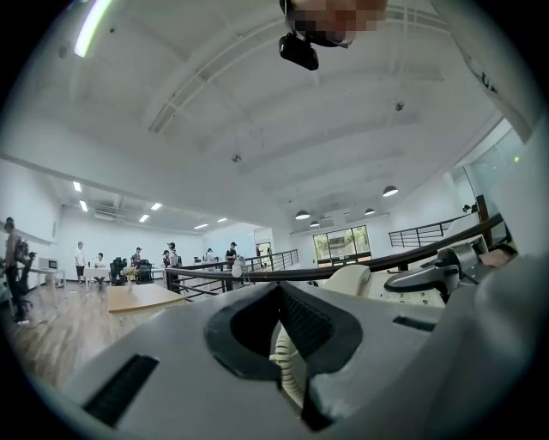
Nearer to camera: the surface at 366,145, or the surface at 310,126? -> surface at 310,126
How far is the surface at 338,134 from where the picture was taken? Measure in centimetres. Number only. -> 281
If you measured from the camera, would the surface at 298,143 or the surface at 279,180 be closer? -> surface at 298,143
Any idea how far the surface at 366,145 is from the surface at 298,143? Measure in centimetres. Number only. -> 212
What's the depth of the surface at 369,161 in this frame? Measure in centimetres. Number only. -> 371
